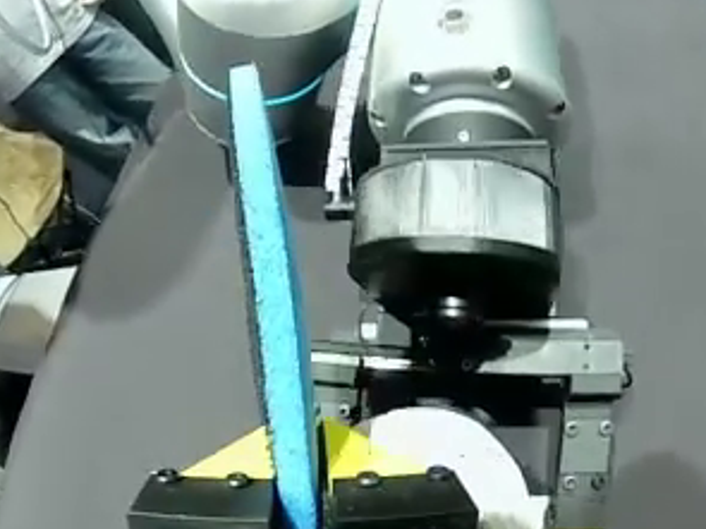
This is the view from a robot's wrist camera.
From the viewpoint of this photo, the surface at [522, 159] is 0.183 m away.
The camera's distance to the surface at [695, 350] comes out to 0.212 m.
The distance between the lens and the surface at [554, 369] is 0.172 m.
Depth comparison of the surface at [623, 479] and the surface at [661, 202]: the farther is the surface at [661, 202].
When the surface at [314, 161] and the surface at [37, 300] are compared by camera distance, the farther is the surface at [37, 300].
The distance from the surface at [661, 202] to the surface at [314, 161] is 0.251 m.
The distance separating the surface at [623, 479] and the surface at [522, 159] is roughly 0.151 m.
